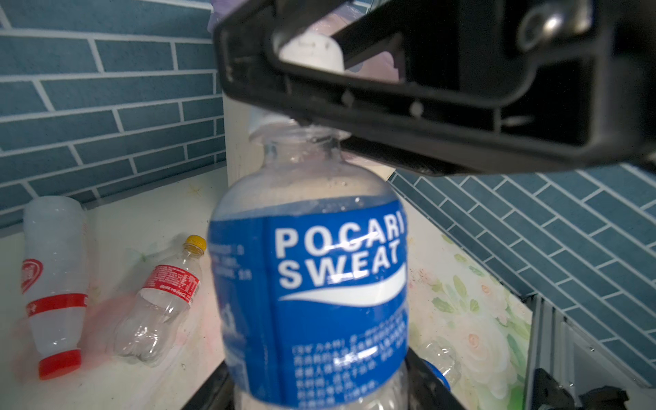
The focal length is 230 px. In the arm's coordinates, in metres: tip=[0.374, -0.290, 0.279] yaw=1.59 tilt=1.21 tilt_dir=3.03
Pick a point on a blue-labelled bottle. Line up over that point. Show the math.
Blue-labelled bottle: pixel (312, 284)
Spot straight below the gripper: (320, 350)
Gap right in the image ≈ -0.018 m
Gap up in the image ≈ 0.001 m
Image right, in the arm's axes = (cos(yaw), sin(yaw)) = (cos(1.59), sin(1.59)) = (-0.019, 1.000)
Image up, in the arm's axes = (-sin(yaw), cos(yaw)) = (-1.000, -0.019)
Move = gap right * image right + gap up * image up = -0.018 * (-0.019, 1.000) + 0.001 * (-1.000, -0.019) = (-0.001, -0.018) m
New position = tip + move = (0.374, -0.290) + (-0.001, -0.018) = (0.373, -0.308) m
Distance to move = sqrt((-0.001)^2 + (-0.018)^2) = 0.018 m
Lined up before moving (within 0.02 m)? 0.018 < 0.02, so yes
